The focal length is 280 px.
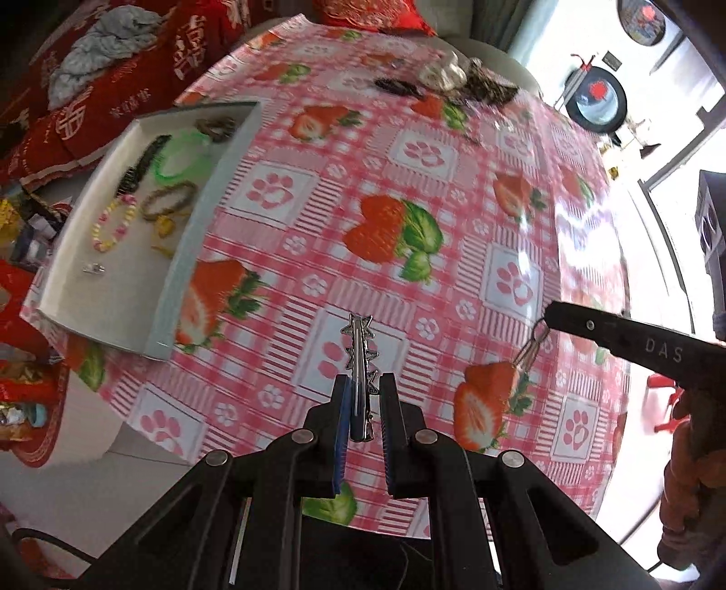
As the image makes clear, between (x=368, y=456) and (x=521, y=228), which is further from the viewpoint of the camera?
(x=521, y=228)

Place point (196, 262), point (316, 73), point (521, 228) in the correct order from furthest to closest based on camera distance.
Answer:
point (316, 73)
point (521, 228)
point (196, 262)

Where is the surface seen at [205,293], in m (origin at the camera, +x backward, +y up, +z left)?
(-0.210, 0.014, 0.136)

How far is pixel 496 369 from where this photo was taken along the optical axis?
0.224 meters

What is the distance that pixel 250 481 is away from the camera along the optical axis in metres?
0.064

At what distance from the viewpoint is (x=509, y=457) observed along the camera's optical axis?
0.066 m

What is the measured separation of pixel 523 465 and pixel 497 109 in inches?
20.50

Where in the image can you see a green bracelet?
(181, 154)

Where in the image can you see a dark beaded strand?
(140, 165)

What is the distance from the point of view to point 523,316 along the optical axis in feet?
0.793

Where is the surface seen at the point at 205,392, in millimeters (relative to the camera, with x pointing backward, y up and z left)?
(-190, -66, 128)

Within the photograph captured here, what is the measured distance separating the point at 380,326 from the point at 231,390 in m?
0.129

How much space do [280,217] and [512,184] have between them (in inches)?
10.94

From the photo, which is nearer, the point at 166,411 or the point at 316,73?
the point at 166,411

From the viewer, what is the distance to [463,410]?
211mm

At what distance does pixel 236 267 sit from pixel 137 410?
0.158 m

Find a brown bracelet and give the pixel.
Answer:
[167,199]

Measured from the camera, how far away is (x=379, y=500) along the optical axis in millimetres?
183

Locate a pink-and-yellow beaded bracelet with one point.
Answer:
[113,223]

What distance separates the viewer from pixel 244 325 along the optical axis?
0.209 meters

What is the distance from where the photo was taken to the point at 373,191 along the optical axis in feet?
0.846

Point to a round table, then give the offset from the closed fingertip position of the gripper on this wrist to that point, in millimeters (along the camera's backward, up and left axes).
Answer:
[453, 191], offset (-142, 163, -95)
